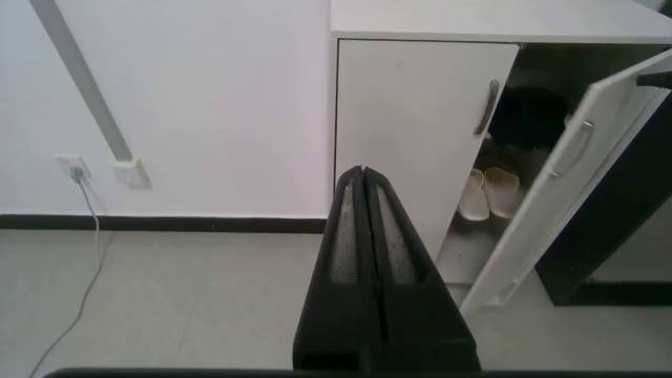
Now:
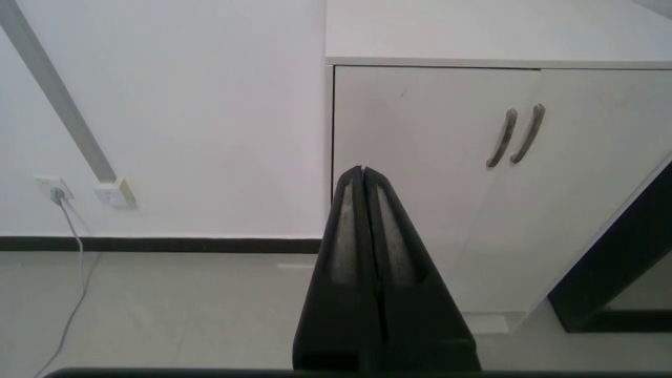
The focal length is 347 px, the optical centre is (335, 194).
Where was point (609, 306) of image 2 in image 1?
[592, 277]
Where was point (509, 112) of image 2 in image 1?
[492, 83]
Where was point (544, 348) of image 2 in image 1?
[533, 319]
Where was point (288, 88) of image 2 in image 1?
[294, 71]
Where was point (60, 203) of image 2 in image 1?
[79, 181]
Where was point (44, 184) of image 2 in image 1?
[65, 163]
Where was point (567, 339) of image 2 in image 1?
[555, 313]
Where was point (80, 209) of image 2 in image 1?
[97, 188]
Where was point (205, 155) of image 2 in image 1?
[216, 136]
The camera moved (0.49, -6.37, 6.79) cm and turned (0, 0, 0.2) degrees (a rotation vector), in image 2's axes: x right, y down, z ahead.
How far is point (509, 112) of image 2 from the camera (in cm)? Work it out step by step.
In image 1: (492, 83)
Lens distortion: small
Without the rotation = (492, 83) rotated by (0, 0, -0.2) degrees = (492, 82)
Parallax in y = 82 - 112 = -30 px
Pixels from centre = 82 - 194 = -112 px
Depth = (focal length · move down - pixels from centre · move ahead) / parallax = (347 · (-6.37) - (-112) · 6.79) / (-30) = (-2210.39 - (-760.48)) / (-30) = -1449.91 / (-30) = 48.3 cm
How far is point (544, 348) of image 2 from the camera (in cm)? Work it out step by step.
In image 1: (533, 319)
Lens distortion: small
Without the rotation = (533, 319) rotated by (0, 0, -0.2) degrees = (533, 318)
Parallax in y = 318 - 348 = -30 px
Pixels from centre = 318 - 194 = 124 px
Depth = (focal length · move down - pixels from centre · move ahead) / parallax = (347 · (-6.37) - 124 · 6.79) / (-30) = (-2210.39 - 841.96) / (-30) = -3052.35 / (-30) = 101.7 cm
